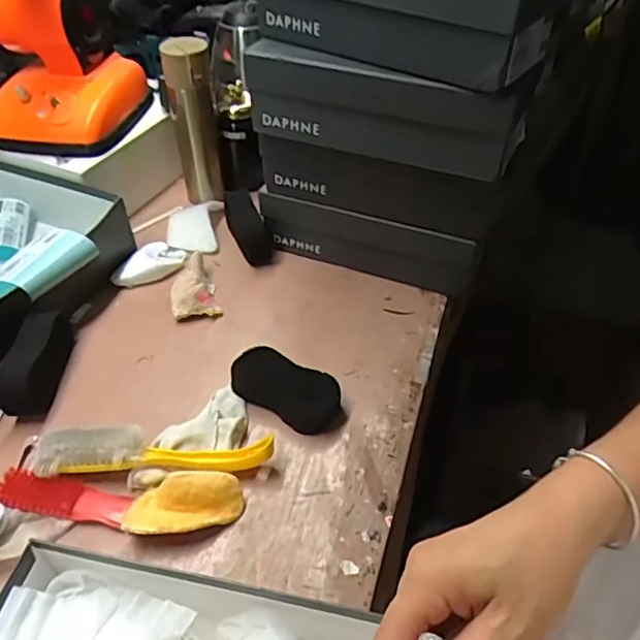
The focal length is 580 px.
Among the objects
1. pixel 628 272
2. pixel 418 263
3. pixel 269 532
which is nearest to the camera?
pixel 269 532

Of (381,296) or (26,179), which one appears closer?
(381,296)

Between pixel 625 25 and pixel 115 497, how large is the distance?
2.943 ft

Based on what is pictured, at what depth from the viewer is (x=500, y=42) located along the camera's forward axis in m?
0.491

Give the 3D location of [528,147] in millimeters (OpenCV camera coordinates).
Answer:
(314, -261, 879)

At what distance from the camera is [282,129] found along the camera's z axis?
26.42 inches

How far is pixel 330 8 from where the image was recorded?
57.4 centimetres

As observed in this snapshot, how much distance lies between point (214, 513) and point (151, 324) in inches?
11.04

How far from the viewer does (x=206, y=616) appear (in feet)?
1.573

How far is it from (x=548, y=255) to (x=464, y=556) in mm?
902

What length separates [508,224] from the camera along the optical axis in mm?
1023

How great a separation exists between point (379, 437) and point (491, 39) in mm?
386

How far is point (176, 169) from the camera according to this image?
91.2cm

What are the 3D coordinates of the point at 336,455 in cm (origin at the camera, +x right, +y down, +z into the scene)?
(1.6, 13.8, 59.4)

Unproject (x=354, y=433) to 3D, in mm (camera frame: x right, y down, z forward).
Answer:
(36, 119, 613)

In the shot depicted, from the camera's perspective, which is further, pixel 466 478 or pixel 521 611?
pixel 466 478

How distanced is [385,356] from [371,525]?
207mm

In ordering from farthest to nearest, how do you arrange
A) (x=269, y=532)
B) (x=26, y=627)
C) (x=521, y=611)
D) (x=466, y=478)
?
(x=466, y=478) > (x=269, y=532) > (x=26, y=627) > (x=521, y=611)

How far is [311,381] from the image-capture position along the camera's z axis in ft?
2.070

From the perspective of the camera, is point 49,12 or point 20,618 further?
point 49,12

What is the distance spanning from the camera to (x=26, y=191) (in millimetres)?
845

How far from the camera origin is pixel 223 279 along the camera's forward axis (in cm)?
78.6

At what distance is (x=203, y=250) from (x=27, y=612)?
0.513 metres
